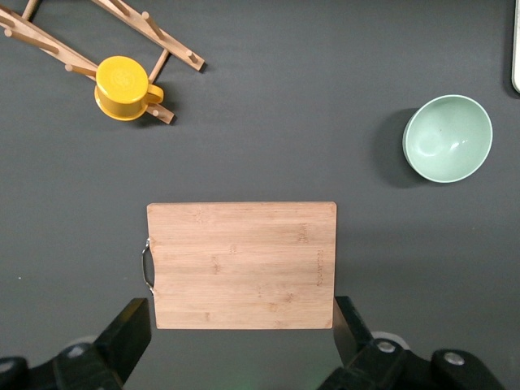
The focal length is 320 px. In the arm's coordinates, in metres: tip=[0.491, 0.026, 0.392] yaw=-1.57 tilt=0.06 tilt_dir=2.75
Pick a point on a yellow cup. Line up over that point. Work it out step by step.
Yellow cup: at (123, 91)
Spot straight below the gripper: (261, 202)
Error right in the image ≈ -0.185 m
Error up in the image ≈ 0.172 m
Image right, in the arm's axes = (cos(yaw), sin(yaw)) = (cos(-1.57), sin(-1.57)) = (0.001, -1.000)
Image up, in the arm's axes = (-sin(yaw), cos(yaw)) = (1.000, 0.001)
Move = error right × image right + error up × image up = -0.185 × (0.001, -1.000) + 0.172 × (1.000, 0.001) = (0.172, 0.185) m
New position = tip + move = (0.491, 0.026) + (0.172, 0.185) = (0.663, 0.211) m
Distance to move = √(0.172² + 0.185²) = 0.253 m
Already lined up (within 0.02 m)? 0.253 ≥ 0.02, so no
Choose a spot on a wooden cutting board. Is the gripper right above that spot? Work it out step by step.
Wooden cutting board: at (239, 266)
Spot straight below the gripper: (261, 202)
Error right in the image ≈ -0.042 m
Error up in the image ≈ -0.116 m
Image right, in the arm's axes = (cos(yaw), sin(yaw)) = (cos(-1.57), sin(-1.57)) = (0.001, -1.000)
Image up, in the arm's axes = (-sin(yaw), cos(yaw)) = (1.000, 0.001)
Move = error right × image right + error up × image up = -0.042 × (0.001, -1.000) + (-0.116) × (1.000, 0.001) = (-0.116, 0.042) m
New position = tip + move = (0.491, 0.026) + (-0.116, 0.042) = (0.375, 0.068) m
Distance to move = √((-0.116)² + 0.042²) = 0.123 m
Lined up (within 0.02 m)? 0.123 ≥ 0.02, so no
